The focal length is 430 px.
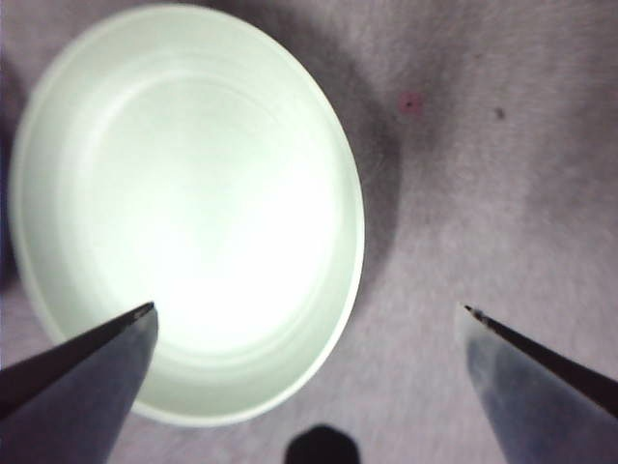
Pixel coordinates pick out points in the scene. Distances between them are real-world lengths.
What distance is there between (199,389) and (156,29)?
0.193 metres

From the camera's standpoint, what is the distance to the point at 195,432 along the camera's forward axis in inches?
10.15

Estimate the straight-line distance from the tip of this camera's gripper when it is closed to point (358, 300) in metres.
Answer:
0.084

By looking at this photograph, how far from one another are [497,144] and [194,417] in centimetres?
20.2

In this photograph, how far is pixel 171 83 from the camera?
9.16 inches

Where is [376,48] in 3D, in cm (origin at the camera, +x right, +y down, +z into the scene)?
(2.7, -8.2, 19.7)

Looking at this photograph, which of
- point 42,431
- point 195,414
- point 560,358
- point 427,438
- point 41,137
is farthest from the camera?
point 41,137

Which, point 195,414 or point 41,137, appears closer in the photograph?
point 195,414

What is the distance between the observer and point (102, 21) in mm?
242

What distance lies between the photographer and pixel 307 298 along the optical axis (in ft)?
0.731

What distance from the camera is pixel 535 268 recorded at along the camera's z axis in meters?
0.187

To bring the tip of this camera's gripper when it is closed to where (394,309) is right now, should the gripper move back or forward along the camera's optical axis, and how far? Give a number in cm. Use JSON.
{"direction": "forward", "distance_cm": 7.6}

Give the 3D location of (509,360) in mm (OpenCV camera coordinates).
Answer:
(47, 32, 107)

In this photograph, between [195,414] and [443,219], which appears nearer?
[443,219]

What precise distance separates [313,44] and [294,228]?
0.088m

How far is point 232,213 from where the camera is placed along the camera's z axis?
0.756 ft

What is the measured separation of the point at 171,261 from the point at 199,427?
10.0 centimetres

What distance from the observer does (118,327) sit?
108 millimetres

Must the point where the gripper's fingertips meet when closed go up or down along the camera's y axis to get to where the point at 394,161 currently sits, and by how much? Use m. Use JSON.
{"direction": "up", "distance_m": 0.058}

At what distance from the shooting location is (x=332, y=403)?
0.227 meters

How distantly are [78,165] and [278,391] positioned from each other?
0.576 feet

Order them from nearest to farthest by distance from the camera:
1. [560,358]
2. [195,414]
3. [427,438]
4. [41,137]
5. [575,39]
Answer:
[560,358] < [575,39] < [427,438] < [195,414] < [41,137]

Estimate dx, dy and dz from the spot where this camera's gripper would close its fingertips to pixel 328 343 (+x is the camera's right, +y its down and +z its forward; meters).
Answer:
(0.006, 0.029, 0.076)

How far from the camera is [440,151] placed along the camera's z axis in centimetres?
19.4

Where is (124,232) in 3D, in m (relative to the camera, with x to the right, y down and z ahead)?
(-0.112, 0.001, 0.255)

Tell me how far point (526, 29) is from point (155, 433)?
29.0cm

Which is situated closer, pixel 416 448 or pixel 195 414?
pixel 416 448
